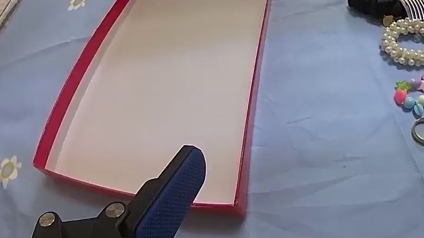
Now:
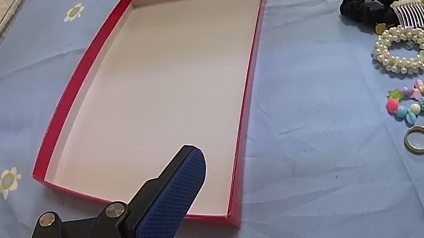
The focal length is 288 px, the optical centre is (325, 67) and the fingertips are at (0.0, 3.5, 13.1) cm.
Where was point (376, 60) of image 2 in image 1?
[383, 52]
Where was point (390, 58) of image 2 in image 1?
[398, 50]
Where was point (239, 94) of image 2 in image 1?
[247, 83]
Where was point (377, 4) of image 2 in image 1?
out of view
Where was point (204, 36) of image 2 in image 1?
[210, 26]
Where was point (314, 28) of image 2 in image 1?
[322, 19]
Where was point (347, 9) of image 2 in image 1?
[355, 0]
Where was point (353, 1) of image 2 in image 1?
out of view
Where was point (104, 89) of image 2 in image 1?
[108, 78]
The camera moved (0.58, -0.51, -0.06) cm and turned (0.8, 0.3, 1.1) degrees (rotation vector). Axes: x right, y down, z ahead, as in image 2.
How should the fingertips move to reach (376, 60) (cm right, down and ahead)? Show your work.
Match in image 1: (383, 52)
Lens distortion: small
Without the rotation = (383, 52) rotated by (-0.8, -0.3, -1.1) degrees = (381, 55)
Disparity in x = 381 - 376 = 5 px, too small to triangulate
Depth: about 27.1 cm
Right of the camera = (x - centre x) * depth / focal length = (376 - 325) * 27.1 / 288 = 4.8 cm
Down from the camera = (y - centre y) * depth / focal length = (60 - 67) * 27.1 / 288 = -0.7 cm
Offset = (right, down, depth) - fingertips = (4.8, -0.7, 27.1) - (0.0, 3.5, 13.1) = (4.8, -4.2, 14.0) cm
Would the fingertips close on that exact spot? no
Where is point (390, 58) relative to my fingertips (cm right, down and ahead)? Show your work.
Match in image 1: (398, 50)
Lens distortion: small
Without the rotation = (398, 50) rotated by (-0.8, -0.3, -1.1) degrees = (396, 53)
Disparity in x = 396 - 390 = 6 px, too small to triangulate
Depth: about 25.9 cm
Right of the camera: about 6.0 cm
Down from the camera: about -0.8 cm
Offset = (right, down, depth) - fingertips = (6.0, -0.8, 25.9) - (0.0, 3.5, 13.1) = (6.0, -4.3, 12.8) cm
Would the fingertips close on that exact spot? no
